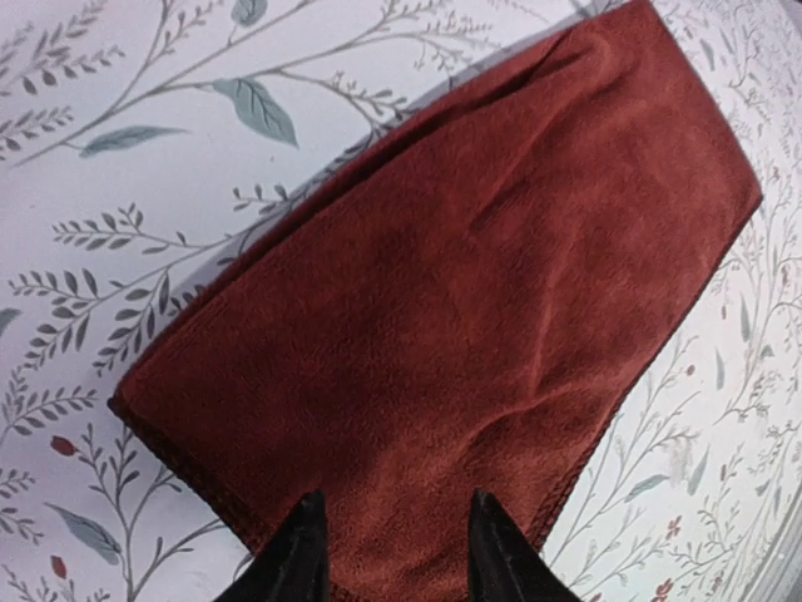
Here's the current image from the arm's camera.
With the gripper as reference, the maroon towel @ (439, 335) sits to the right.
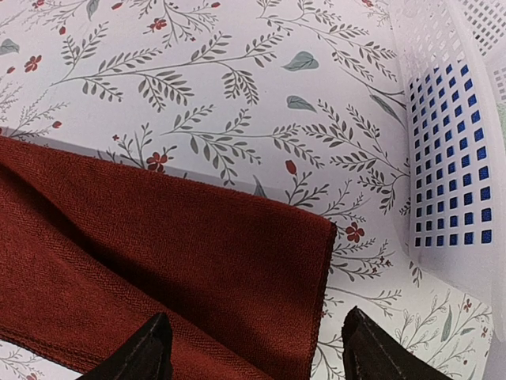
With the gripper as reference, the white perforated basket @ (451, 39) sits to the right.
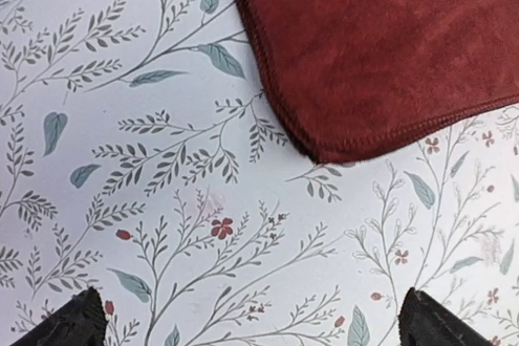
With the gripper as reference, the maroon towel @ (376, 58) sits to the right.
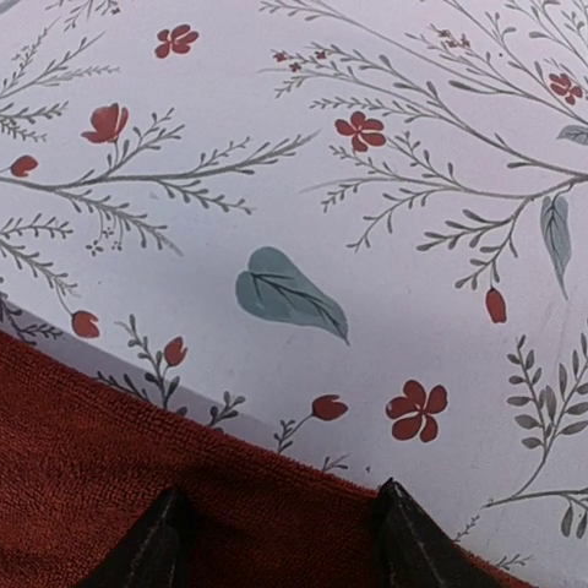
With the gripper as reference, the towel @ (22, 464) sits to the left.
